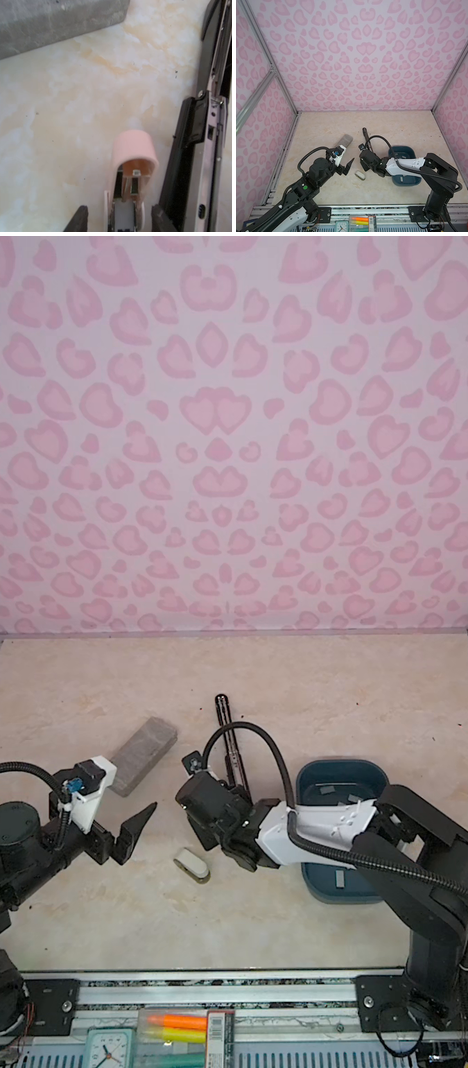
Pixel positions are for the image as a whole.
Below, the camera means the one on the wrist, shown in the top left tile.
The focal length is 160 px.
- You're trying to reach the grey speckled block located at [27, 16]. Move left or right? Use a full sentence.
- From the hand's current position, the grey speckled block located at [27, 16] is to the left.
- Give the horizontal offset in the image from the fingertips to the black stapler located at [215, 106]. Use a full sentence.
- I need to move sideways to line up with the black stapler located at [215, 106], and the move is 3.3 inches to the right.
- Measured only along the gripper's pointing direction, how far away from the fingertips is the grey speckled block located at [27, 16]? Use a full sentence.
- The forward distance from the fingertips along the tool axis to the grey speckled block located at [27, 16] is 3.4 inches.
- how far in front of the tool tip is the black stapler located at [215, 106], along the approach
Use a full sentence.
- The axial distance from the jaws to the black stapler located at [215, 106] is 2.5 inches.
